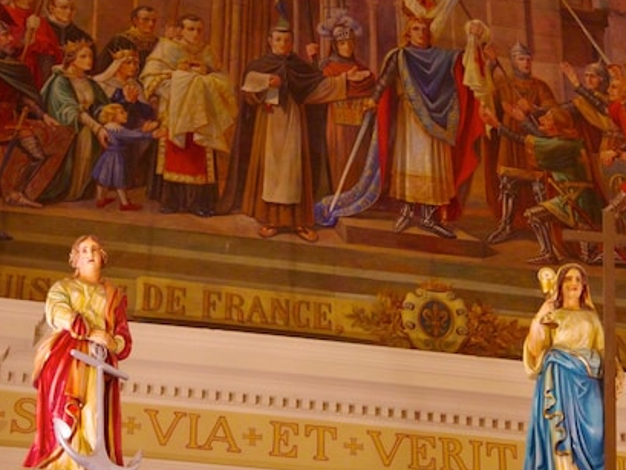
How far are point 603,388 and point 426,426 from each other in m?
2.25

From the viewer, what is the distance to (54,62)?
14.2 meters

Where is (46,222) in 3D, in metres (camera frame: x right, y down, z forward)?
(-1.67, -0.08, 13.59)

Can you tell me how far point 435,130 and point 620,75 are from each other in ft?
4.89

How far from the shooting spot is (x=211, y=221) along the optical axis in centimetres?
1383

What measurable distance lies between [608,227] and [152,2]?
4.35 metres

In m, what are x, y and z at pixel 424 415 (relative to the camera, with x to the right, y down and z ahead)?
(0.68, 1.10, 13.16)

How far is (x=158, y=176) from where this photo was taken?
548 inches

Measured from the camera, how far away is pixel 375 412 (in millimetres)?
13113

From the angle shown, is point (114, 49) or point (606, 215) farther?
point (114, 49)

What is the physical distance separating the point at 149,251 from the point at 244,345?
1031mm

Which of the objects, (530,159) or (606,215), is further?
(530,159)

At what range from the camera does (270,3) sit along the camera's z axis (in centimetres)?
1481

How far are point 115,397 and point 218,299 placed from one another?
10.1 feet

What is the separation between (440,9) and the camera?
49.2 ft

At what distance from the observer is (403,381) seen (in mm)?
13140

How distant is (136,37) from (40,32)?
64 cm

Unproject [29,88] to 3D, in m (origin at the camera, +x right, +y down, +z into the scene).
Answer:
(-1.84, -0.96, 14.07)

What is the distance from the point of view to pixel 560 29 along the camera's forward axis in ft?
49.5

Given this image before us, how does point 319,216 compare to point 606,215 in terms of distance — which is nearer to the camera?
point 606,215

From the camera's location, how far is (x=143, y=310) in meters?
13.3
